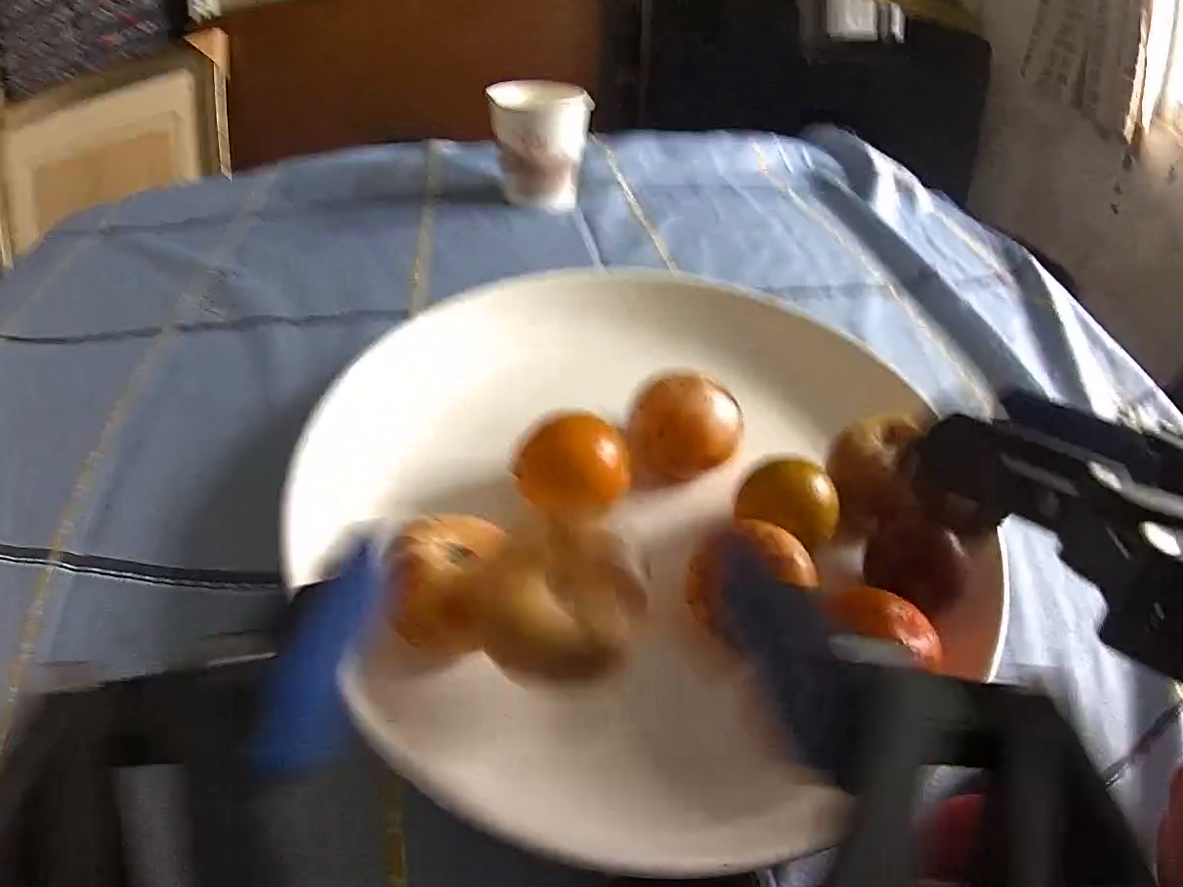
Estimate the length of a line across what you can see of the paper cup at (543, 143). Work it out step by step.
Physical span ≈ 6.5 cm
Edge pixels: (495, 138), (584, 149)
Apparent span = √((584 - 495)² + (149 - 138)²) = 90 px
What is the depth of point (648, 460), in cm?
22.3
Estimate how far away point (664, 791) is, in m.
0.14
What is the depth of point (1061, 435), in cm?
12.5
